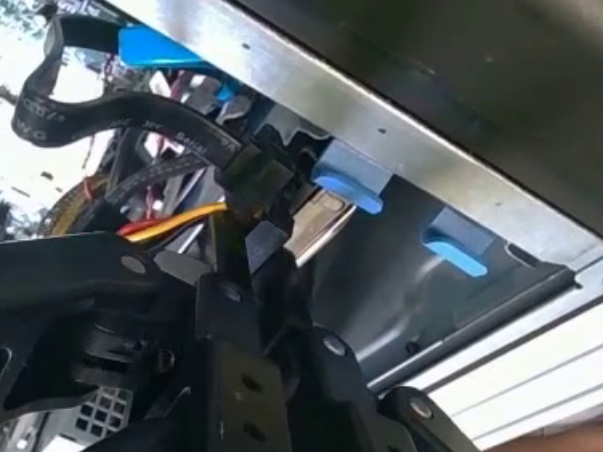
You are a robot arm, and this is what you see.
Q1. Please determine whether the spot at (512, 52) is closer to the camera than the spot at (97, 34).
A1. yes

Q2. Please determine whether the spot at (480, 414) is closer to the camera than the spot at (132, 116).
A2. no

Q3. Estimate how far the spot at (512, 52) lies from the spot at (247, 353) in the physical scene. I need it in cm. Tell me briefly.
A3. Straight line: 6.3 centimetres.

